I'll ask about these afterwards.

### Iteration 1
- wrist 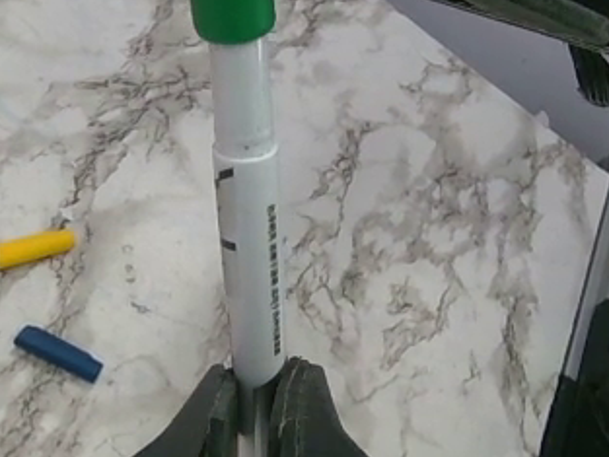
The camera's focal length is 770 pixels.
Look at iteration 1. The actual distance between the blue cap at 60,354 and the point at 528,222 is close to 376 millimeters.

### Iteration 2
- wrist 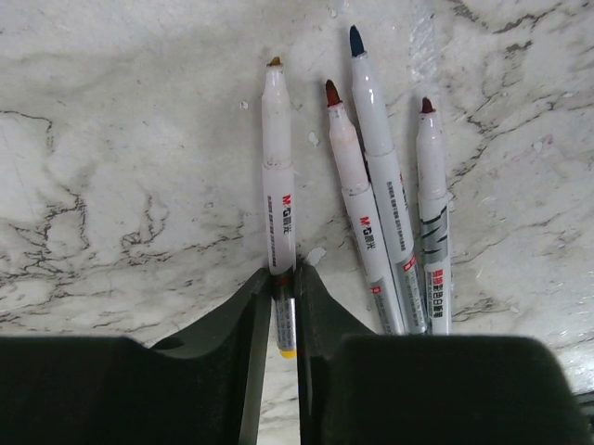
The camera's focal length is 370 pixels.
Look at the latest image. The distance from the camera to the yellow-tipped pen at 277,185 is 116 millimeters.
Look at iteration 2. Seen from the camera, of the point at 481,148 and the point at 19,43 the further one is the point at 481,148.

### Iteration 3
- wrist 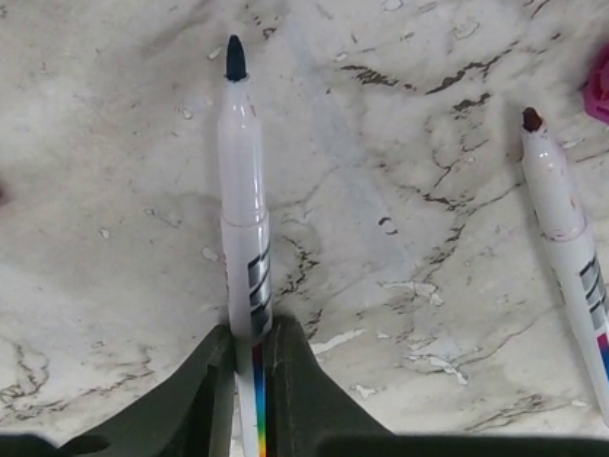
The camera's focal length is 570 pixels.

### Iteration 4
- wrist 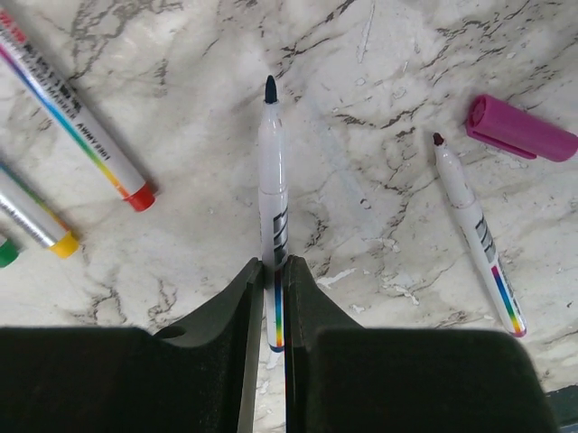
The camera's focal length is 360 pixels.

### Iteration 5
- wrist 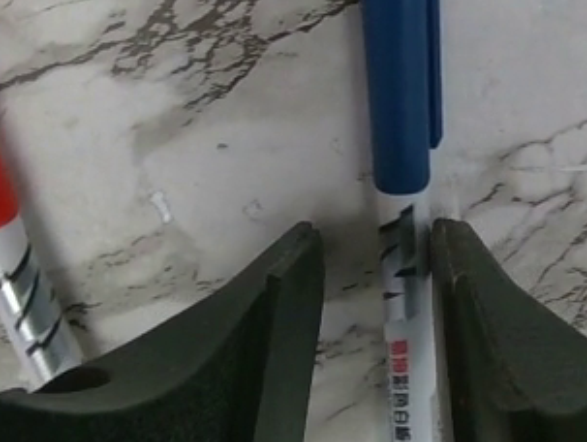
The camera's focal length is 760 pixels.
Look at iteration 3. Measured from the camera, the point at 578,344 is 154 millimeters away.

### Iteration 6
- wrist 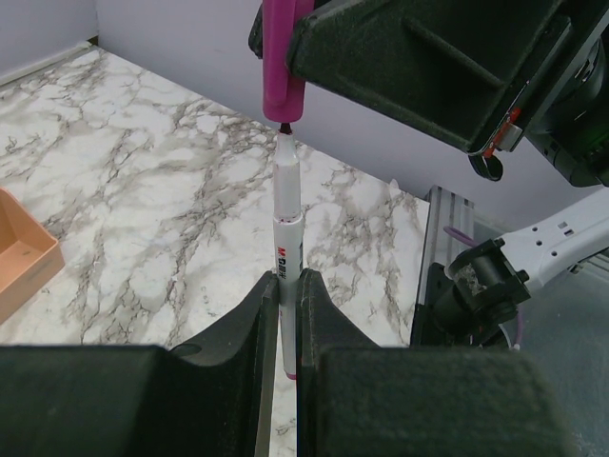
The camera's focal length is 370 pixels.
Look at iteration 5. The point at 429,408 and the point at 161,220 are 70 millimeters apart.
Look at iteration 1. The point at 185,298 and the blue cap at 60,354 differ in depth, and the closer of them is the blue cap at 60,354.
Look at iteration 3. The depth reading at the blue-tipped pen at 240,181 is 113 millimeters.
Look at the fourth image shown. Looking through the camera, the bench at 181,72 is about 112 millimeters away.
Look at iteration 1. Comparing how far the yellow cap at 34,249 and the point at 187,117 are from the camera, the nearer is the yellow cap at 34,249.
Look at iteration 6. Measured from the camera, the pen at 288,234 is 124 millimeters away.
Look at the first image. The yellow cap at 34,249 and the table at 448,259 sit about 276 millimeters from each other.
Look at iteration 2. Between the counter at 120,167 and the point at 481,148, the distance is 119 millimeters.
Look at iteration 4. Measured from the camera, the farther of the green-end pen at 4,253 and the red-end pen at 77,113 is the green-end pen.
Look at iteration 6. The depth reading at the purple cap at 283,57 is 88 millimeters.
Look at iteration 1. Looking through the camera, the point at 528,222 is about 590 millimeters away.
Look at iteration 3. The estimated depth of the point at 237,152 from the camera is 109 millimeters.
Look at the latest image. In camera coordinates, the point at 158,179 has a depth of 545 millimeters.
